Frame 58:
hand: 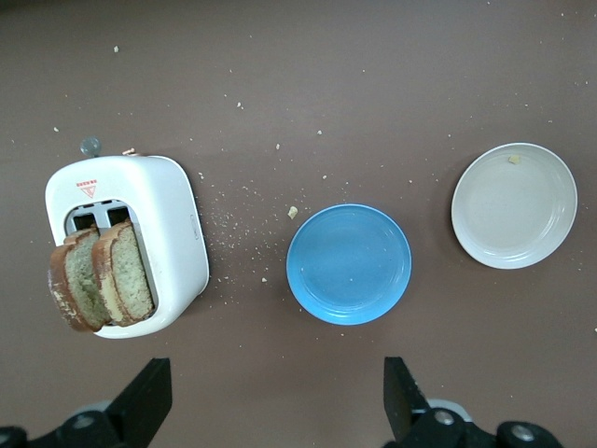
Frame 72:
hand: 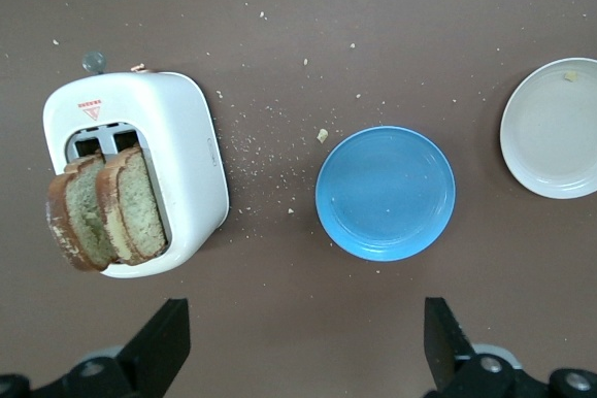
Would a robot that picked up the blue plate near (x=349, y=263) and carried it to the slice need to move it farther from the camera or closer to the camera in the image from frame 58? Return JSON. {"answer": "closer"}
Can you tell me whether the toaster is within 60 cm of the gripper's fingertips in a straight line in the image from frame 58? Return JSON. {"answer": true}
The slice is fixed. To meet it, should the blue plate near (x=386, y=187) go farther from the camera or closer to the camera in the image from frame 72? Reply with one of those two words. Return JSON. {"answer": "closer"}
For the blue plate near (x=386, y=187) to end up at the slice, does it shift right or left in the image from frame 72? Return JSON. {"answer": "left"}
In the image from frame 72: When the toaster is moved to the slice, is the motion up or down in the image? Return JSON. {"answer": "down"}
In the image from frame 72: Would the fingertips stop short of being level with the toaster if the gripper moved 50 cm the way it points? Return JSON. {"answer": false}
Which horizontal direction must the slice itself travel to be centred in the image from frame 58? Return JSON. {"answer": "right"}
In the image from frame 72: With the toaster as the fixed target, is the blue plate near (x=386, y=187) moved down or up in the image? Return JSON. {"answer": "up"}
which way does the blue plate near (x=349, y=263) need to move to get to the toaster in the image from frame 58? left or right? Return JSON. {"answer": "left"}
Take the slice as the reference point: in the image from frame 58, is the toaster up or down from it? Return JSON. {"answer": "up"}
